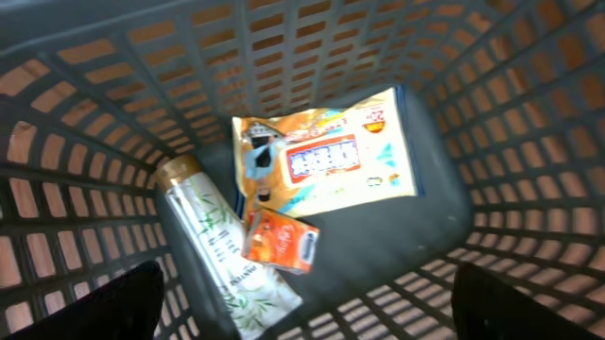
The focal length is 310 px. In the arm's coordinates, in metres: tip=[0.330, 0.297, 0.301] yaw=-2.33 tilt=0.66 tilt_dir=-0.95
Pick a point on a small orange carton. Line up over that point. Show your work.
Small orange carton: at (282, 240)
Spot straight below the gripper: (269, 243)
Gap right in the image: about 0.014 m
Gap up in the image: about 0.003 m
Image right, in the arm's axes = (cos(yaw), sin(yaw)) = (cos(-2.33), sin(-2.33)) = (-0.688, -0.725)
Image up, in the arm's axes = (-sin(yaw), cos(yaw)) = (0.725, -0.688)
Move = gap right * image right + gap up * image up = 0.014 * (-0.688, -0.725) + 0.003 * (0.725, -0.688) = (-0.007, -0.012) m
New position = tip + move = (0.330, 0.297) + (-0.007, -0.012) = (0.323, 0.285) m
Length of the move = sqrt((-0.007)^2 + (-0.012)^2) = 0.014 m
Lined up before moving (within 0.02 m)? 0.014 < 0.02, so yes
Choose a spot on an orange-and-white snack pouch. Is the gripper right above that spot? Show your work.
Orange-and-white snack pouch: at (325, 155)
Spot straight below the gripper: (269, 243)
Gap right in the image: about 0.061 m
Gap up in the image: about 0.098 m
Image right, in the arm's axes = (cos(yaw), sin(yaw)) = (cos(-2.33), sin(-2.33)) = (-0.688, -0.725)
Image up, in the arm's axes = (-sin(yaw), cos(yaw)) = (0.725, -0.688)
Move = gap right * image right + gap up * image up = 0.061 * (-0.688, -0.725) + 0.098 * (0.725, -0.688) = (0.029, -0.112) m
New position = tip + move = (0.330, 0.297) + (0.029, -0.112) = (0.359, 0.185) m
Length of the move = sqrt(0.029^2 + (-0.112)^2) = 0.116 m
Lined up (within 0.02 m)? 0.116 >= 0.02, so no
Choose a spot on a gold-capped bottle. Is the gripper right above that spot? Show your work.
Gold-capped bottle: at (222, 255)
Spot straight below the gripper: (269, 243)
Gap right in the image: about -0.048 m
Gap up in the image: about -0.014 m
Image right, in the arm's axes = (cos(yaw), sin(yaw)) = (cos(-2.33), sin(-2.33)) = (-0.688, -0.725)
Image up, in the arm's axes = (-sin(yaw), cos(yaw)) = (0.725, -0.688)
Move = gap right * image right + gap up * image up = -0.048 * (-0.688, -0.725) + (-0.014) * (0.725, -0.688) = (0.023, 0.044) m
New position = tip + move = (0.330, 0.297) + (0.023, 0.044) = (0.353, 0.341) m
Length of the move = sqrt(0.023^2 + 0.044^2) = 0.050 m
Lined up (within 0.02 m)? 0.050 >= 0.02, so no
